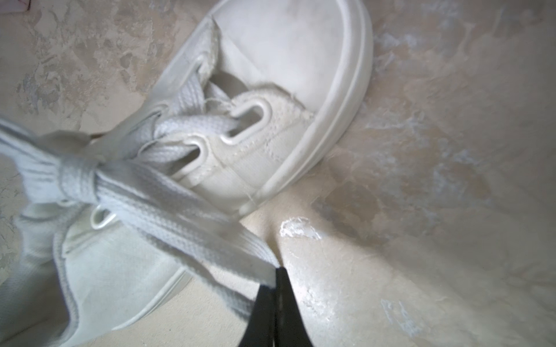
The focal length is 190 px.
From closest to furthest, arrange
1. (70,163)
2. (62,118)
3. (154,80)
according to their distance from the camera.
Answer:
(70,163) → (154,80) → (62,118)

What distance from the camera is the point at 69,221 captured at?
3.03 inches

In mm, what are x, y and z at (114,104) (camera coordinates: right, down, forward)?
(-148, -58, 180)

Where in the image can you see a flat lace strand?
(186, 216)

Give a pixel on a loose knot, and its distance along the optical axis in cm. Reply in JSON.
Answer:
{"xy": [75, 177], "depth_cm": 6.8}

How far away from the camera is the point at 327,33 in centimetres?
7.5

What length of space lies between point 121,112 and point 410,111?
22.6cm

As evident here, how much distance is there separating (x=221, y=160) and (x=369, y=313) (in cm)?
12.6

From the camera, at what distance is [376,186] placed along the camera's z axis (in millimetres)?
117

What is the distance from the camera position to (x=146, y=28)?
16.4 cm

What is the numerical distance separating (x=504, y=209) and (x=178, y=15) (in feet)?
0.787

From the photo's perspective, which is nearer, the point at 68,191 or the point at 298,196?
the point at 68,191

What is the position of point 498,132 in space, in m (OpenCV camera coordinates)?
(0.113, -0.018, 0.099)

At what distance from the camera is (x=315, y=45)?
76 millimetres

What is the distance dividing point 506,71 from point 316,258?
137mm

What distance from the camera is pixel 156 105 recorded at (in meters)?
0.089

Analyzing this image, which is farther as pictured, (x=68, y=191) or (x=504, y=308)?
(x=504, y=308)

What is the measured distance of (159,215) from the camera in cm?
7.3

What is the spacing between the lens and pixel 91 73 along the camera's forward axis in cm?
18.7
